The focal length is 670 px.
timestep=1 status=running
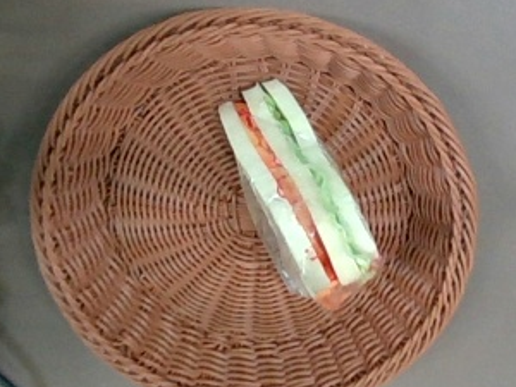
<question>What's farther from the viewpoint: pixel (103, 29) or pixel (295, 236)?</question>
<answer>Pixel (103, 29).</answer>
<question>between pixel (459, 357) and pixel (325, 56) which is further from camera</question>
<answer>Pixel (459, 357).</answer>
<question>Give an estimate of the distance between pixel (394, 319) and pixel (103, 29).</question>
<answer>28.9 cm.</answer>
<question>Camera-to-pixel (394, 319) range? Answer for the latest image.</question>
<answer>48.2 cm.</answer>
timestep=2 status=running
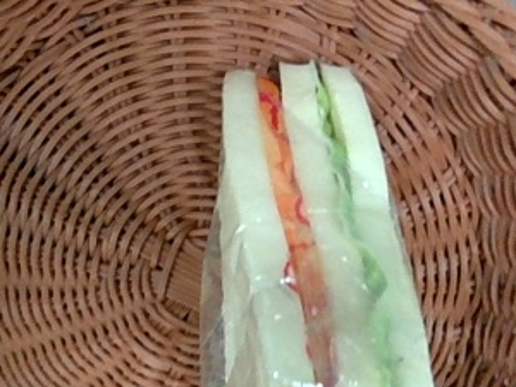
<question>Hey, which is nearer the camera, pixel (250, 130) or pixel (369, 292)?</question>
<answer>Pixel (369, 292).</answer>
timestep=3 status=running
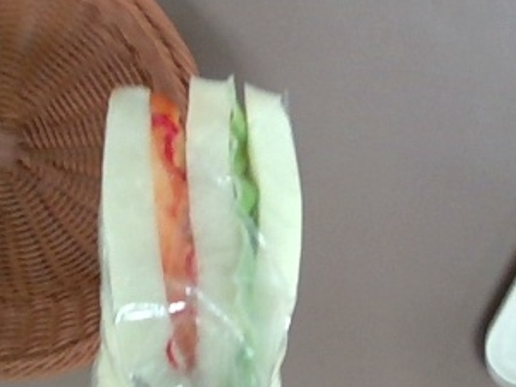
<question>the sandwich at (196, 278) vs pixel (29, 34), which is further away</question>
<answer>Pixel (29, 34).</answer>
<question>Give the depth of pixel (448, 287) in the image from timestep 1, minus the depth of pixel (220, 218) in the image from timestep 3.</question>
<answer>30.1 cm.</answer>
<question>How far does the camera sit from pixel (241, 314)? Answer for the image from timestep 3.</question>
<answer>13.5 cm.</answer>
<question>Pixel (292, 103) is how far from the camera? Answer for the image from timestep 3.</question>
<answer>43.4 cm.</answer>
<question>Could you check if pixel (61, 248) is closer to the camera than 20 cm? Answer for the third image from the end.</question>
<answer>No.</answer>
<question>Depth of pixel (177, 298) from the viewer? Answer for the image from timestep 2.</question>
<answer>27.1 cm.</answer>
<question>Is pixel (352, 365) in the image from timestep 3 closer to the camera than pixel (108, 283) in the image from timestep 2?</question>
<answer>No.</answer>
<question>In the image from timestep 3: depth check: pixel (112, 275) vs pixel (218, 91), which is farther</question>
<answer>Pixel (218, 91).</answer>
